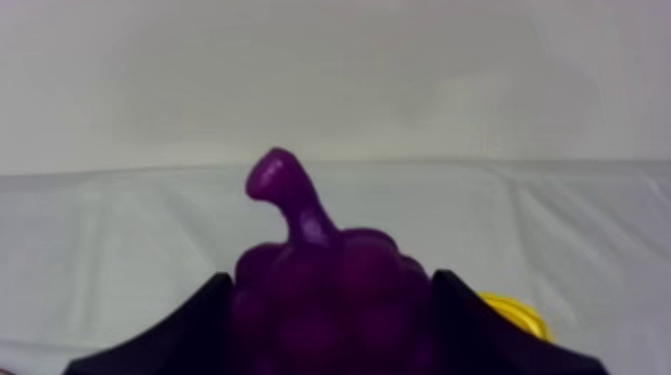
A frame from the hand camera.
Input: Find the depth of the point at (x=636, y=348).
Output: 36.2 centimetres
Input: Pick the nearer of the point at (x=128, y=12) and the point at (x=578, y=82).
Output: The point at (x=128, y=12)
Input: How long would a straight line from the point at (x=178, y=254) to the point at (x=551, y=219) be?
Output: 40.0 centimetres
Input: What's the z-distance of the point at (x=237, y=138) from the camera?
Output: 41.2 centimetres
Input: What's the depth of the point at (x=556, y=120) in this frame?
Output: 42.1 centimetres
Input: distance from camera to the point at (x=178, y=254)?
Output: 38.7 centimetres
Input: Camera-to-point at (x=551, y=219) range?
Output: 43.4 centimetres
